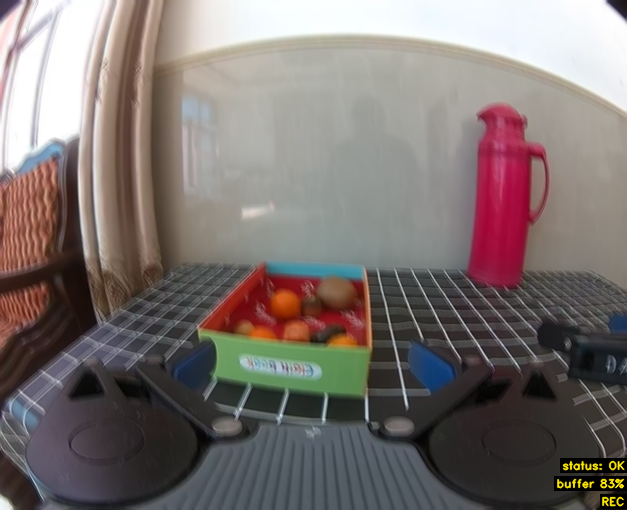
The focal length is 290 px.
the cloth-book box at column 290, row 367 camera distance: 10.3 inches
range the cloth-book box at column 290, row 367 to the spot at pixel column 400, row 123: 22.6 inches
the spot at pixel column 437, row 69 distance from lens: 20.7 inches
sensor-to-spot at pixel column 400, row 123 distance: 23.0 inches
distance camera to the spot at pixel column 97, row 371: 2.8 inches
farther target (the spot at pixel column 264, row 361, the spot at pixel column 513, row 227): the spot at pixel column 513, row 227
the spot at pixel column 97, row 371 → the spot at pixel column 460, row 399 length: 4.3 inches
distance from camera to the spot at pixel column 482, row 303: 18.4 inches
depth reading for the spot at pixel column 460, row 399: 2.7 inches
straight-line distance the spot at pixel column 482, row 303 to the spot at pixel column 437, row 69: 21.2 inches
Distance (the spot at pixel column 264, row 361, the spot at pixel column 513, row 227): 21.6 inches
